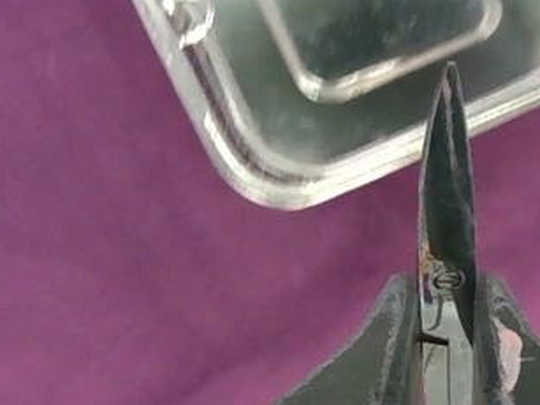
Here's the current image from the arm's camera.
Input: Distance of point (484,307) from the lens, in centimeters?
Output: 11.9 cm
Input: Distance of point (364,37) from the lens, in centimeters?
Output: 31.5 cm
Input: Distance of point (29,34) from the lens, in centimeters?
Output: 32.2 cm
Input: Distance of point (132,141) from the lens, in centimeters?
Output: 31.9 cm
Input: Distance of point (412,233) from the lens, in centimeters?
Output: 31.6 cm
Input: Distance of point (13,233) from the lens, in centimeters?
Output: 31.7 cm
